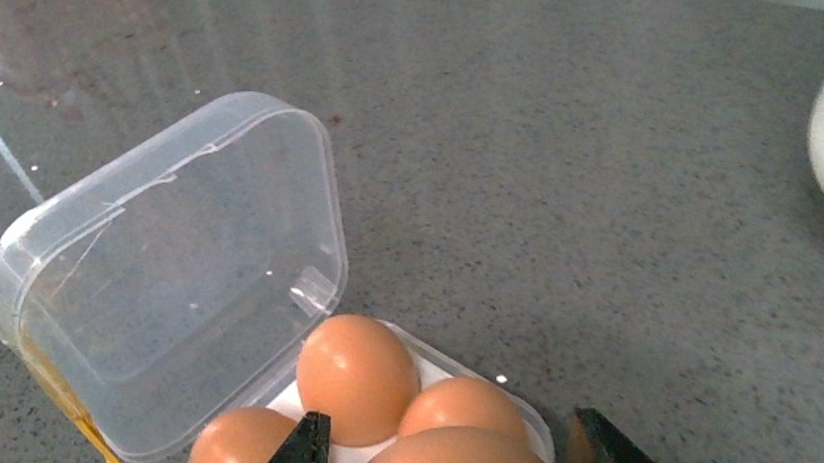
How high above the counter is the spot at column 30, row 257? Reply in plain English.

It's 12.3 centimeters up.

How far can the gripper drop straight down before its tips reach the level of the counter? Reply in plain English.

The drop is 11.6 centimeters.

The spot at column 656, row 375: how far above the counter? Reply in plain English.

It's 0.0 centimeters up.

